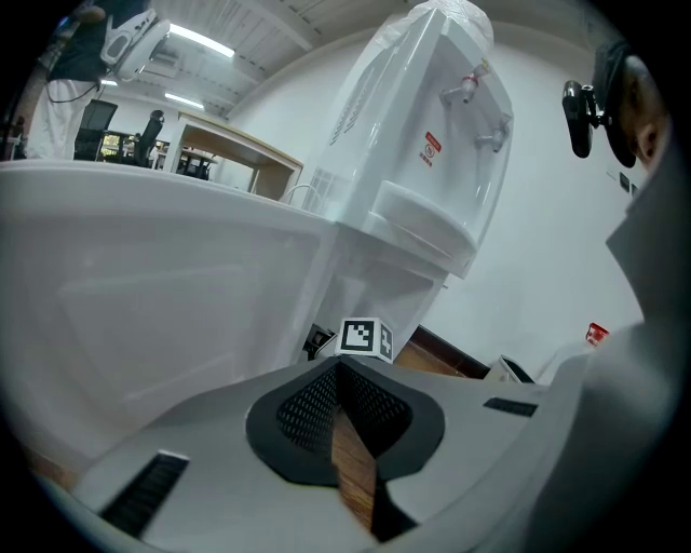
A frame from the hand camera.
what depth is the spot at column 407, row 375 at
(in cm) The spot at column 407, row 375 sits about 7.7 centimeters away.
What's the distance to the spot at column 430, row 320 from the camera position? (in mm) It's roughly 778 millimeters from the lens.
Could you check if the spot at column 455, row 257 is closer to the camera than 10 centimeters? no
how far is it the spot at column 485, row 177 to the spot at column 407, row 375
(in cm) My estimate is 37.8 centimeters.
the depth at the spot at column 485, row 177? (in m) Close to 0.234 meters.
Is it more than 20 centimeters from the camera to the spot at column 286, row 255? no
